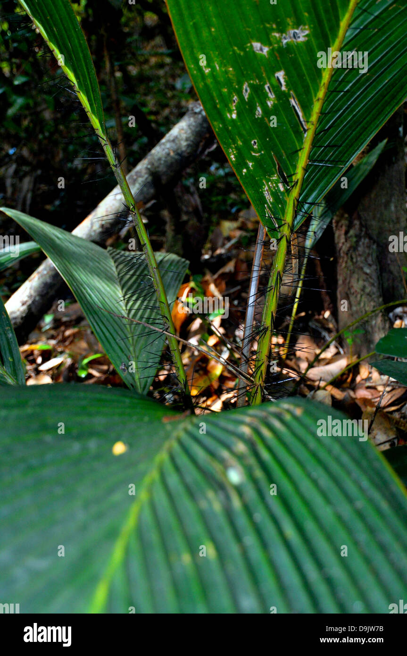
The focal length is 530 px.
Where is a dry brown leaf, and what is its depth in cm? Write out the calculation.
Location: (328, 369)
Edge pixels: (309, 378), (347, 360)
Size in the image = √((347 - 309)² + (378 - 360)²) = 42 px
Physical size ≈ 10.5 cm
Distance = focal length × physical size / size in the image = 530 × 10.5 / 42 = 132.5 cm
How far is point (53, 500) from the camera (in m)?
0.507
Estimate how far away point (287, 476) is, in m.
0.535
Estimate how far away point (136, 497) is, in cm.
50.8
